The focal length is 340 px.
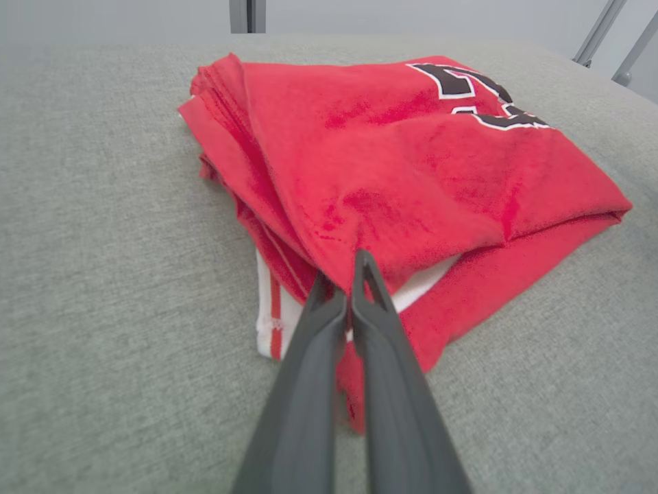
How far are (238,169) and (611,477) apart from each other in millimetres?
183

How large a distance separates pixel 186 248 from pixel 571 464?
0.551ft

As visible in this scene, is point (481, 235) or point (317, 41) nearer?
point (481, 235)

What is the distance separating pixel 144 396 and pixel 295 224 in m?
0.073

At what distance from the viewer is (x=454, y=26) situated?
2.402ft

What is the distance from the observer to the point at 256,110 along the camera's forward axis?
148 mm

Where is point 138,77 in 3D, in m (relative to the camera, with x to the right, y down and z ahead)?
(-0.127, -0.114, 0.227)

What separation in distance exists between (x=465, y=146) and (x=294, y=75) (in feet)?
0.302

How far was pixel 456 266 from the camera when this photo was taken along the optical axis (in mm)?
147

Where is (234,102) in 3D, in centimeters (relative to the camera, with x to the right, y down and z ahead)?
(-4.3, -6.6, 15.4)

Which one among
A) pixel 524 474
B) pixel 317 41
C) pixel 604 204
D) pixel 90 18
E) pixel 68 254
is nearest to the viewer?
pixel 524 474

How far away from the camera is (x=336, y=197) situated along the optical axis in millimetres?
130

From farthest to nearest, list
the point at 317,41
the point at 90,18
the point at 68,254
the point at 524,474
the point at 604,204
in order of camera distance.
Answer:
the point at 90,18 → the point at 317,41 → the point at 604,204 → the point at 68,254 → the point at 524,474

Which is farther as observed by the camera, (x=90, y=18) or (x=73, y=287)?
(x=90, y=18)

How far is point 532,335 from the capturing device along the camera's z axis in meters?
0.143

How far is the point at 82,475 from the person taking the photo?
0.317 ft

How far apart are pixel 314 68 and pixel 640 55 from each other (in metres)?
1.137

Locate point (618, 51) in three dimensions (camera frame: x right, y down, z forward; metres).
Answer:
(0.834, -0.567, 0.850)

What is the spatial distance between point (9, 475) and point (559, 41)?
1277 millimetres

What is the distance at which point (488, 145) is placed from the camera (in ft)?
0.539

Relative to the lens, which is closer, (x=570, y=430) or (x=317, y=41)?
(x=570, y=430)

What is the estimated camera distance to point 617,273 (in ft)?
0.569

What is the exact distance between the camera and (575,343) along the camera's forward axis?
14.3 centimetres
